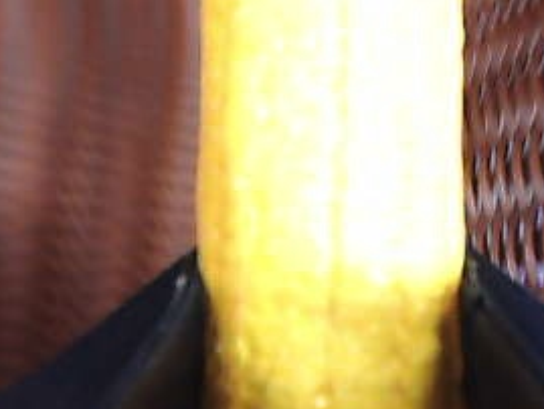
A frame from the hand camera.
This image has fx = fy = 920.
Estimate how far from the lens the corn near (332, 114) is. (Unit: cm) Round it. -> Around 11cm.
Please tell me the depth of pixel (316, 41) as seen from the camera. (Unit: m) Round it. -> About 0.11m.
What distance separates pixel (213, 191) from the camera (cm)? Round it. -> It's about 12cm away.
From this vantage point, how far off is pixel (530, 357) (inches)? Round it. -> Roughly 4in from the viewpoint.
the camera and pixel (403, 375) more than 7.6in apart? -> No.
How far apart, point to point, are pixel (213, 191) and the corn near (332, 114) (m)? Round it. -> roughly 0.02m
